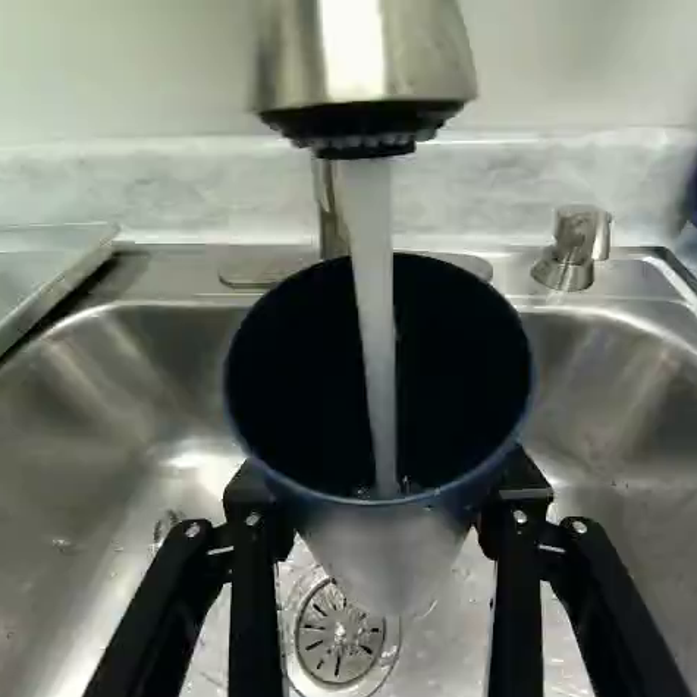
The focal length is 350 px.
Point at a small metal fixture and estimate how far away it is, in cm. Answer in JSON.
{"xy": [575, 250], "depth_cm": 28.8}
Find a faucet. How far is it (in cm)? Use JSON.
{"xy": [370, 60], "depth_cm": 6.4}
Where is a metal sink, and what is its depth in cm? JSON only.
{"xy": [63, 426], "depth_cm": 30.7}
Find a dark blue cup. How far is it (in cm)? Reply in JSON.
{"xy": [289, 369], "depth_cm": 12.9}
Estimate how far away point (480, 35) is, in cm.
28.9
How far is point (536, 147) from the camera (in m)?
0.32
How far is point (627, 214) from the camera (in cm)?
35.0
